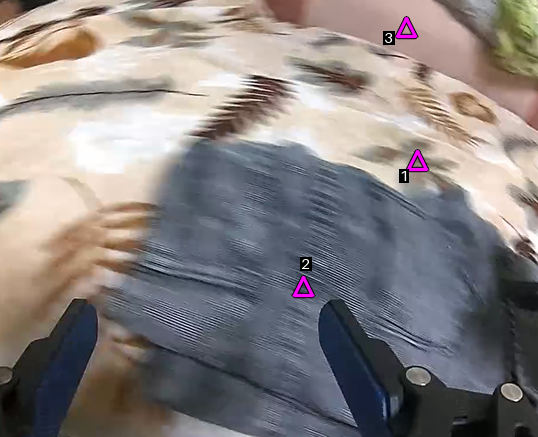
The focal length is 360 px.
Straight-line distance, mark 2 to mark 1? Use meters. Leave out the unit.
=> 0.294
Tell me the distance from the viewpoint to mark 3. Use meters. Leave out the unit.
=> 0.646
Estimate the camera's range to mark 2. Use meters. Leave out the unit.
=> 0.198
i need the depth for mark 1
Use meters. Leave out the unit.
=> 0.415
